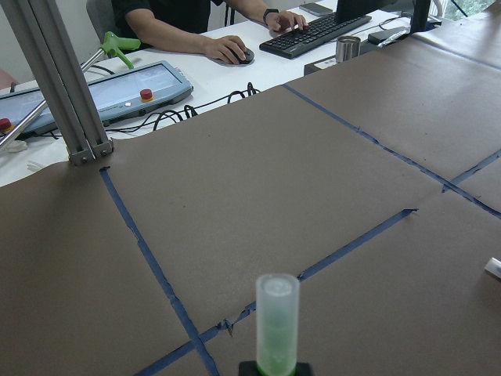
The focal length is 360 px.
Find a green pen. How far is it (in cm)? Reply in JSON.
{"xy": [277, 325], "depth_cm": 13.3}
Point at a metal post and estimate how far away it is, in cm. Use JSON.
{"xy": [59, 78], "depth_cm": 50.6}
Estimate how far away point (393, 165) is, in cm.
55.2
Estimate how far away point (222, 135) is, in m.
0.643
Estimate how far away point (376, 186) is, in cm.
51.9
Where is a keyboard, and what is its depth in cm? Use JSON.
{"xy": [314, 30], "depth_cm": 121.1}
